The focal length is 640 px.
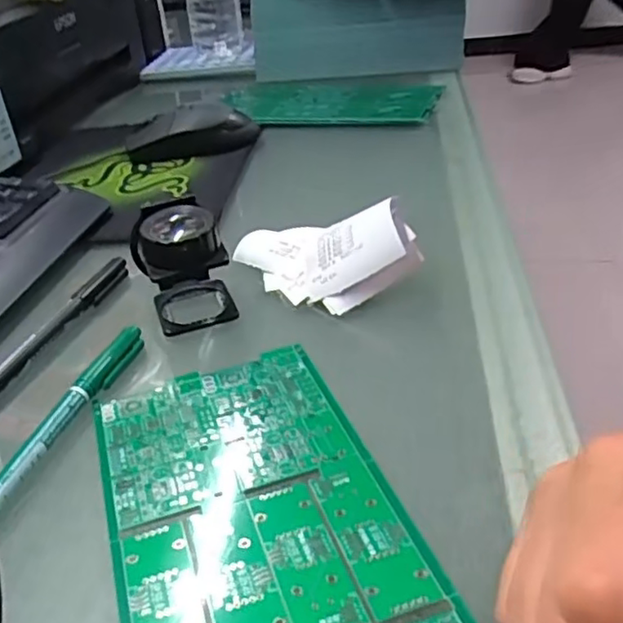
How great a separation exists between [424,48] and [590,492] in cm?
61.9

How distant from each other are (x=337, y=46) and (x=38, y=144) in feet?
1.093

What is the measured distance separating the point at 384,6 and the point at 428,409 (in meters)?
0.528

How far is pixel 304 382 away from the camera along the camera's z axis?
28.6cm

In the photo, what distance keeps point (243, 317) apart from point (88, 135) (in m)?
0.384

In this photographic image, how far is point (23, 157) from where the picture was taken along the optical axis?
544mm

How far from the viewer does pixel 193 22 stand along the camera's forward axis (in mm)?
787

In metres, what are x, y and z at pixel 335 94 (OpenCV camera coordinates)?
(0.024, -0.222, 0.668)

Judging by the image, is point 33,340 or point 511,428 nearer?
point 511,428

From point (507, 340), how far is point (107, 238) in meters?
0.266

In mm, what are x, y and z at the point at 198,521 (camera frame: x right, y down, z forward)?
(-40, 75, 226)

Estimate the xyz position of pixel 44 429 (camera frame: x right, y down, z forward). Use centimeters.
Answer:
(-11.1, 4.9, 25.7)

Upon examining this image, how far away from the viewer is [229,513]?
0.750 feet

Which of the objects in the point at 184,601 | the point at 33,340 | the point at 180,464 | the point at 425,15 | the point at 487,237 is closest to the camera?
the point at 184,601

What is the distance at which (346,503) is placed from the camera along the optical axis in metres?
0.230

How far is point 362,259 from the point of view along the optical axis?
1.079ft

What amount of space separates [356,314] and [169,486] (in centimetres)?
13.6

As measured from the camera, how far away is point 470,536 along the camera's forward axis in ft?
0.722

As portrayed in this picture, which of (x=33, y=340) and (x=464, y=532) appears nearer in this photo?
(x=464, y=532)

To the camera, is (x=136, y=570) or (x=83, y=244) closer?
(x=136, y=570)

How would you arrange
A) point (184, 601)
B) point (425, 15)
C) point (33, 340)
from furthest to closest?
point (425, 15), point (33, 340), point (184, 601)

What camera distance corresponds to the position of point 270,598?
20.0 cm

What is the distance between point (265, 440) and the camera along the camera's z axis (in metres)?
0.258
